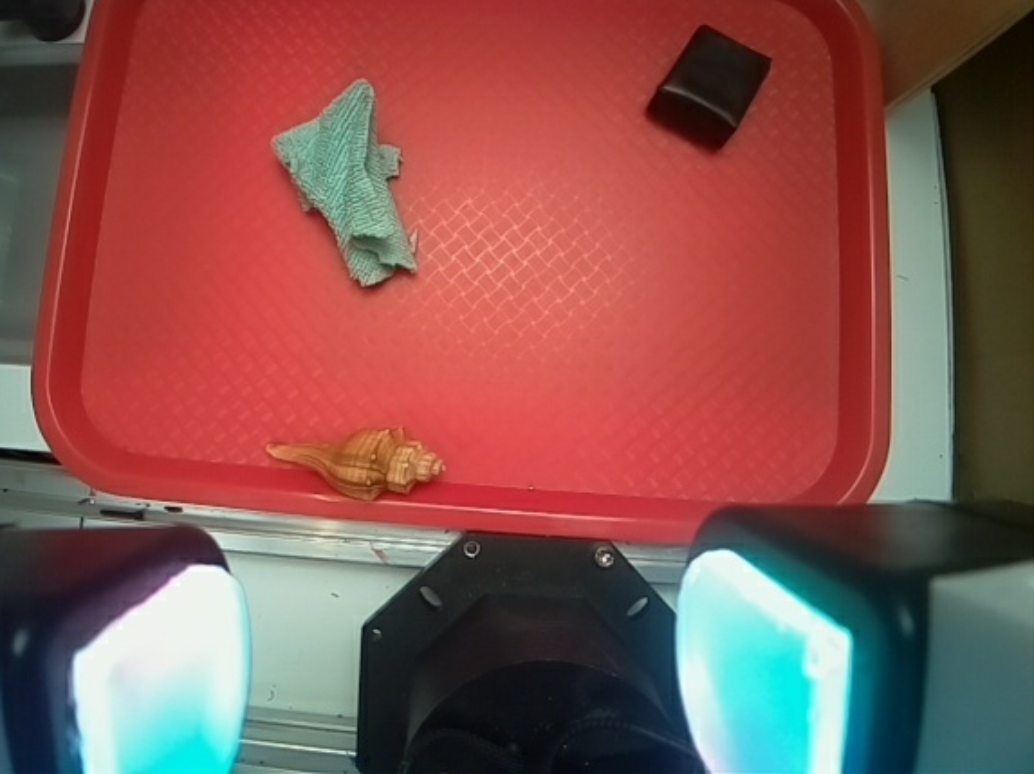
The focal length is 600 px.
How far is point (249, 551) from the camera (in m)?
0.29
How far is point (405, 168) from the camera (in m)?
0.30
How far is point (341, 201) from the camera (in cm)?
27.6
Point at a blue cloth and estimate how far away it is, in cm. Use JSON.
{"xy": [349, 177], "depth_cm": 27.5}
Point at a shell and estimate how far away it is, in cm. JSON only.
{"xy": [363, 460], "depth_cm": 27.3}
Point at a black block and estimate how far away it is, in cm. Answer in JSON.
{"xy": [708, 85], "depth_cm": 28.4}
